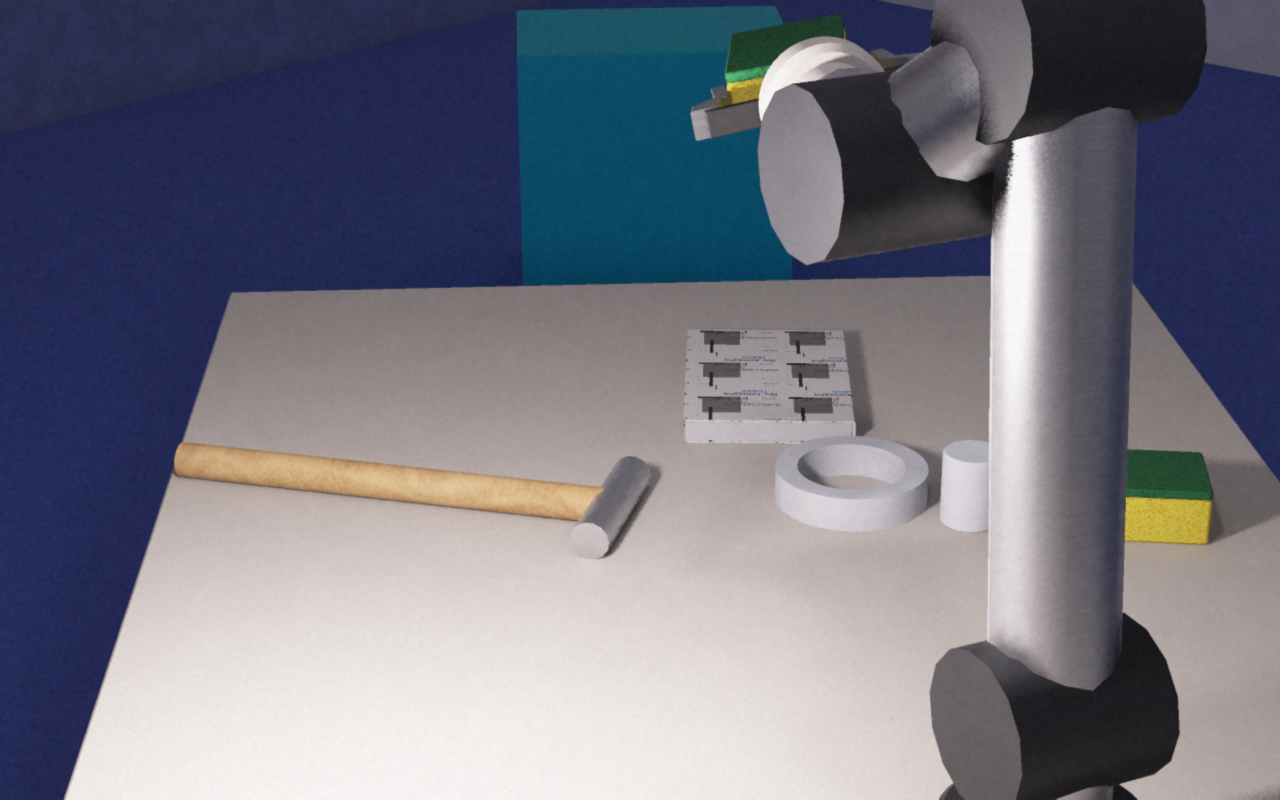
<question>how far between the hammer seen at <435, 487> and the book seen at <766, 386>
(Unit: meters) Answer in JSON.</question>
<answer>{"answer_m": 0.3}</answer>
<question>how far between the spot at pixel <761, 574> and the spot at pixel <934, 163>
(Unit: meters) Answer in JSON.</question>
<answer>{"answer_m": 0.5}</answer>
<question>how far between the spot at pixel <1143, 149> and the cylinder seen at <965, 486>
(Unit: meters) Answer in JSON.</question>
<answer>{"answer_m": 3.1}</answer>
